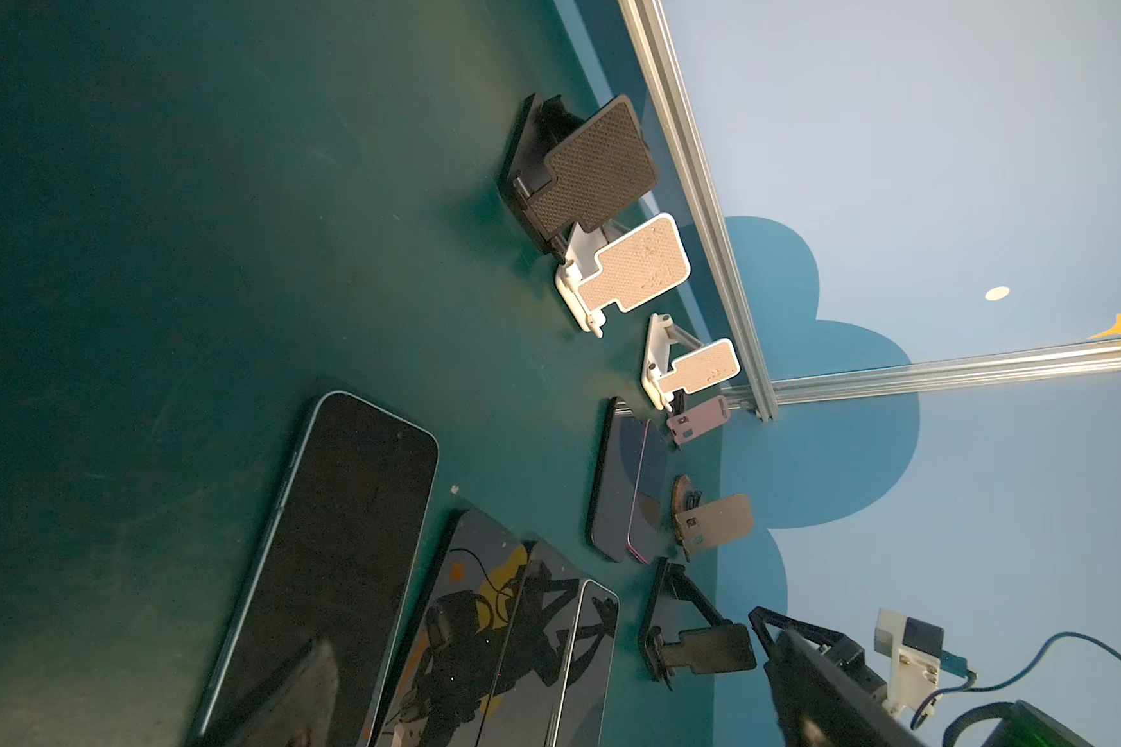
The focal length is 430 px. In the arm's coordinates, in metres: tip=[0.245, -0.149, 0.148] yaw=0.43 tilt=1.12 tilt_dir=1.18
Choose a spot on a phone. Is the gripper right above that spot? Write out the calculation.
Phone: pixel (333, 563)
Going straight down, the gripper lands at: (260, 582)
Error right in the picture ~ 0.029 m
Error up in the picture ~ 0.003 m
Picture right, in the arm's axes = (cos(yaw), sin(yaw)) = (cos(0.43), sin(0.43)) = (0.909, 0.417)
Picture up, in the arm's axes = (-sin(yaw), cos(yaw)) = (-0.417, 0.909)
Move = error right * picture right + error up * picture up = 0.029 * (0.909, 0.417) + 0.003 * (-0.417, 0.909) = (0.025, 0.015) m
Target = tip + move = (0.245, -0.149) + (0.025, 0.015) = (0.270, -0.134) m
Length of the move = sqrt(0.025**2 + 0.015**2) = 0.029 m
Lined up (within 0.02 m)? 0.029 >= 0.02, so no
